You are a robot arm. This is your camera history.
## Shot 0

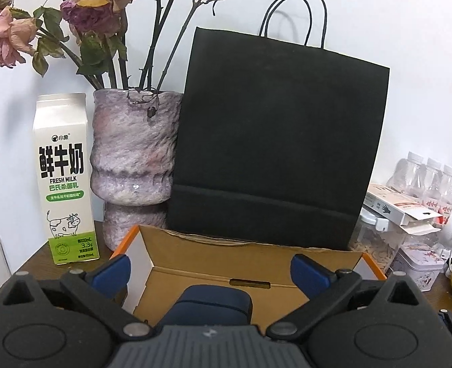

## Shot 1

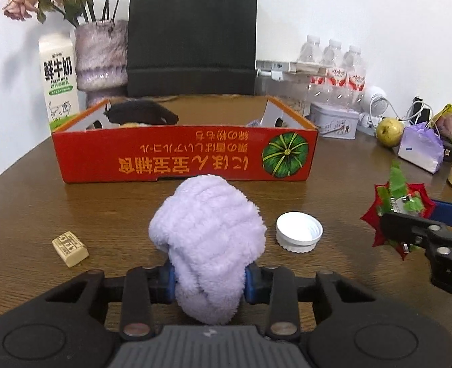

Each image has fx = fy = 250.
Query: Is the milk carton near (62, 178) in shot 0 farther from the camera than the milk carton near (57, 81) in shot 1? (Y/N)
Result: N
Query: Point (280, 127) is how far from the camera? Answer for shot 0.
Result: 285 millimeters
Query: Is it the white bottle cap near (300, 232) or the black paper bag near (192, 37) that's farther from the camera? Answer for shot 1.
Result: the black paper bag
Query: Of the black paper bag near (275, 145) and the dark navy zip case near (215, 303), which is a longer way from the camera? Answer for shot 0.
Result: the black paper bag
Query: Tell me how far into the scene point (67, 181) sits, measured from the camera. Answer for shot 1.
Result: 279 millimeters
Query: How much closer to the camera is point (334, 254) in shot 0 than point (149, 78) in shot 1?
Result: 133 millimeters
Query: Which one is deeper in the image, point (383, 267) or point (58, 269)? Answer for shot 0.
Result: point (383, 267)
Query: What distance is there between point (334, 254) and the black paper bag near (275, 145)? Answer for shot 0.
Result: 169 millimeters
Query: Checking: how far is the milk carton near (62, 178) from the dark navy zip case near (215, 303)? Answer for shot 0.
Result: 228 millimeters
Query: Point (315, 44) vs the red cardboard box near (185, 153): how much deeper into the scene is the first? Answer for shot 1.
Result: 228 millimeters
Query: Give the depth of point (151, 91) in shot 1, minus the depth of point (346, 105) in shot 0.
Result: 191 millimeters
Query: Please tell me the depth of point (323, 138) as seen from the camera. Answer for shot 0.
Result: 282 millimeters
